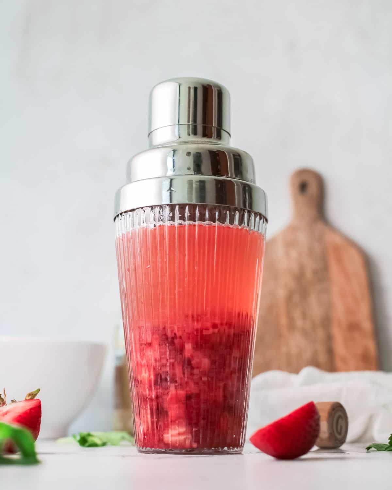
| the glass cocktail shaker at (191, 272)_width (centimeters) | 7.9 |
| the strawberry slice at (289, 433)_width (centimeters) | 2.2 |
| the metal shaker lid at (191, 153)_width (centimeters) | 7.4 |
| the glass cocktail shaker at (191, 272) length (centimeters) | 20.7 |
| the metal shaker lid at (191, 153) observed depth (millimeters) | 470 |
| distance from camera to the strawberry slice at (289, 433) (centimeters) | 42.9 |
